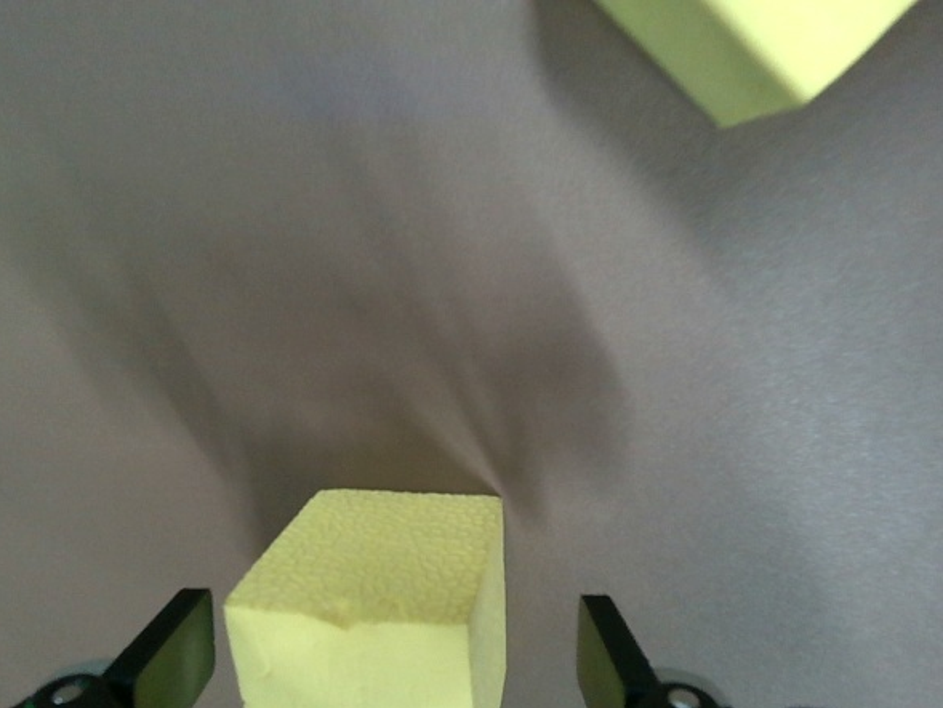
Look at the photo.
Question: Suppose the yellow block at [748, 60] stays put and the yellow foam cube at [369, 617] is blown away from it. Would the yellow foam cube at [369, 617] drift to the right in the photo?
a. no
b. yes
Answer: a

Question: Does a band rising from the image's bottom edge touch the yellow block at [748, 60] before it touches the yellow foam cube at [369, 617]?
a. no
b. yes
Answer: a

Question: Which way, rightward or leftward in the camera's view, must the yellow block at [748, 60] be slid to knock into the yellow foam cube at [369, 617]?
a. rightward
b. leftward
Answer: b

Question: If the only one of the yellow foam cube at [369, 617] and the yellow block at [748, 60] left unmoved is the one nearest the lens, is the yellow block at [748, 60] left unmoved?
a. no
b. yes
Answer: b

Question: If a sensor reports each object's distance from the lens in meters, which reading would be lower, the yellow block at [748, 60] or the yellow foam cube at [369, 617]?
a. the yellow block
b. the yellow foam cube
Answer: a

